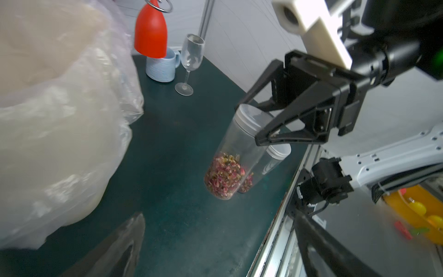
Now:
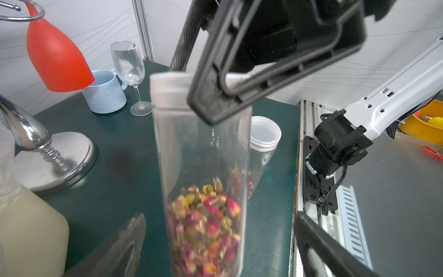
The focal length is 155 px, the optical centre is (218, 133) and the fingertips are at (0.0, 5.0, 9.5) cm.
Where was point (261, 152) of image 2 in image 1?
[271, 158]
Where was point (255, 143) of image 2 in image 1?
[270, 149]
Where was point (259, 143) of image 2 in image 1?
[273, 150]
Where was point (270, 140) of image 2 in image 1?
[281, 152]
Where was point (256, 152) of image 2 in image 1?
[266, 157]
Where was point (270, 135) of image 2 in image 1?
[282, 149]
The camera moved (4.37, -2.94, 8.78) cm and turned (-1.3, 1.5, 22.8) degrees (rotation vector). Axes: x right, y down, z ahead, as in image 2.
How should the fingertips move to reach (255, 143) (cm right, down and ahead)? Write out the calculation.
Match in image 1: (270, 149)
Lens distortion: small
Corrected for the turn = (270, 149) rotated by (1.3, -1.5, -22.8) degrees = (267, 125)
Shift in y = 125 - 143 = -18 px
Pixels from centre = 125 - 133 = -8 px
Depth = (focal length × move down - pixels from centre × move ahead) / shift = (155 × (-2.94) - (-8) × 8.78) / (-18) = (-455.7 - (-70.24)) / (-18) = -385.46 / (-18) = 21.4 cm
Right of the camera ≈ 5.0 cm
Down from the camera ≈ 1.2 cm
From the fingertips = (right, down, depth) - fingertips = (5.0, 1.2, 21.4) - (0.0, 5.0, 9.5) = (5.0, -3.8, 11.9) cm
Between the fingers? no
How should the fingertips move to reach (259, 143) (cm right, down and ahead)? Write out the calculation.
Match in image 1: (273, 150)
Lens distortion: small, but non-square pixels can throw off triangulation
Depth ≈ 21.4 cm
Right of the camera = (x - centre x) × depth / focal length = (259 - 218) × 21.4 / 155 = 5.7 cm
Down from the camera = (y - centre y) × depth / focal length = (143 - 133) × 21.4 / 155 = 1.4 cm
From the fingertips = (right, down, depth) - fingertips = (5.7, 1.4, 21.4) - (0.0, 5.0, 9.5) = (5.7, -3.6, 11.9) cm
Between the fingers? no
